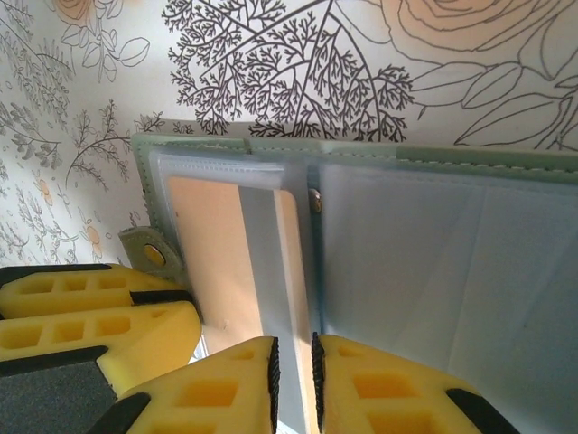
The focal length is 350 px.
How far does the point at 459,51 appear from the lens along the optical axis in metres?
0.067

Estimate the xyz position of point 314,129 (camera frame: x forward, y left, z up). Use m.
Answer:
(0.091, -0.006, 0.022)

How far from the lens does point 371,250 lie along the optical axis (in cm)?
8.5

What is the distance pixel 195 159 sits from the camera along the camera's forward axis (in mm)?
109

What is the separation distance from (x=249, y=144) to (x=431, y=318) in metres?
0.067

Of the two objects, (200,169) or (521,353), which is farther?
(200,169)

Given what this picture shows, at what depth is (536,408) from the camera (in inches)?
2.97

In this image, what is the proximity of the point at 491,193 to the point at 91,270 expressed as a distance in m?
0.140

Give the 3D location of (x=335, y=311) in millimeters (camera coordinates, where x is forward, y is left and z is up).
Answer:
(100, -12, -27)

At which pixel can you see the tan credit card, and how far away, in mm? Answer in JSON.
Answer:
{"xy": [230, 253], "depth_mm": 106}

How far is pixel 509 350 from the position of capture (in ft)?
0.242

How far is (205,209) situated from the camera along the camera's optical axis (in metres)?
0.109

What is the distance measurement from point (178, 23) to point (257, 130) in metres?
0.043

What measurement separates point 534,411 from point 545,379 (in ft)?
0.034

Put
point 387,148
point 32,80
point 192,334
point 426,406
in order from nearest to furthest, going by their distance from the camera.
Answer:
point 426,406 → point 387,148 → point 192,334 → point 32,80

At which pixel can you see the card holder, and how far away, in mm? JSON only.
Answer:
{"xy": [433, 245], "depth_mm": 76}

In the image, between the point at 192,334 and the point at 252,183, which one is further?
the point at 192,334

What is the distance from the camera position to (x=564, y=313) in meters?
0.065

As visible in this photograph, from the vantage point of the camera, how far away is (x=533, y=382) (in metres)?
0.073
